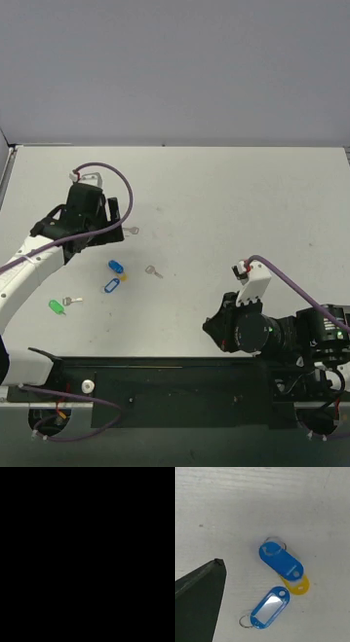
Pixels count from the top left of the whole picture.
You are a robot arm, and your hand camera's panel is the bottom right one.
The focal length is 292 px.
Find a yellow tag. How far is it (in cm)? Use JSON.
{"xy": [297, 587], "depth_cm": 29.1}
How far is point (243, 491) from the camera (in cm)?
27.3
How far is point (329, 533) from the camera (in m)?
0.291
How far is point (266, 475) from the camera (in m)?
0.274
